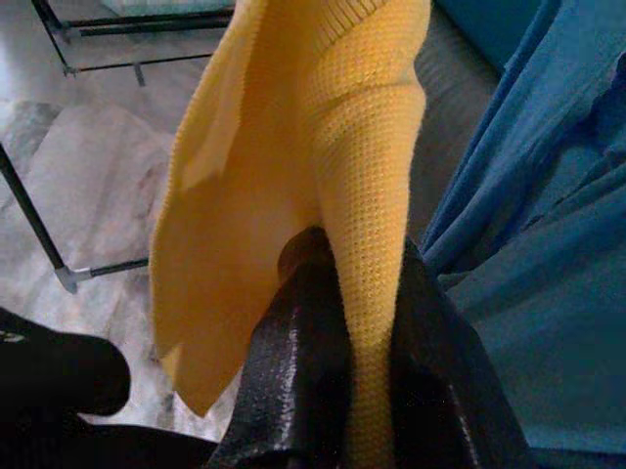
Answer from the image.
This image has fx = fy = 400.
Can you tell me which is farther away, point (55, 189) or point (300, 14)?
Point (55, 189).

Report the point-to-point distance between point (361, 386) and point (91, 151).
100.8 cm.

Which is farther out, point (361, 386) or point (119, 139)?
Point (119, 139).

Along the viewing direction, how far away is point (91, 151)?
90.3 cm.

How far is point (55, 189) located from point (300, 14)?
95.7 cm.

